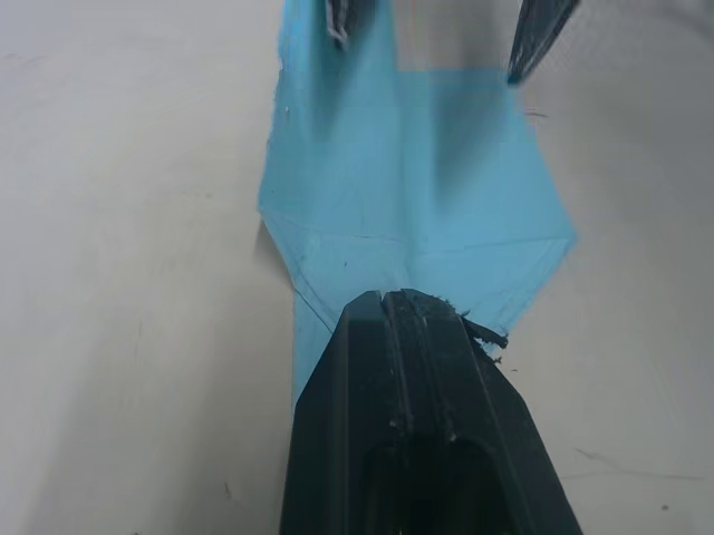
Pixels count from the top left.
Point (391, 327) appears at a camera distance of 7 centimeters.
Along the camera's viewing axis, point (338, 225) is 11 centimeters out.
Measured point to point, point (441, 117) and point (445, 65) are 2 centimeters apart.
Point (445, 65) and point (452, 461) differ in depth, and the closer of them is point (452, 461).
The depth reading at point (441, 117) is 13 centimeters.
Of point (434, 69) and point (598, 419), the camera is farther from point (434, 69).
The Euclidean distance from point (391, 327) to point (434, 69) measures 10 centimeters.
